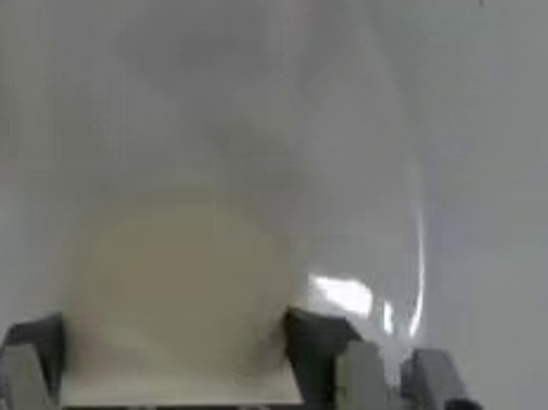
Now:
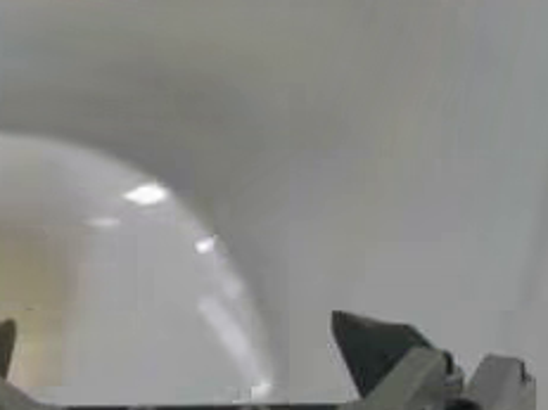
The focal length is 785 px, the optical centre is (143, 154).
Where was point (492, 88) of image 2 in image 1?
out of view
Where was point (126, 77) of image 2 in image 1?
out of view
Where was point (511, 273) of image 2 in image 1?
out of view
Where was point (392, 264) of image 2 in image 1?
out of view
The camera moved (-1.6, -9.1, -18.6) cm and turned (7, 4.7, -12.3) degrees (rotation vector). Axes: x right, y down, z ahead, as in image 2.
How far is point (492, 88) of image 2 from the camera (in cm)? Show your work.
Same point in image 1: out of view, so can't triangulate
Estimated depth ≈ 50.4 cm
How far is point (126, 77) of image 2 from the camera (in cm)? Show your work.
Same point in image 1: out of view, so can't triangulate
Estimated depth ≈ 41.8 cm
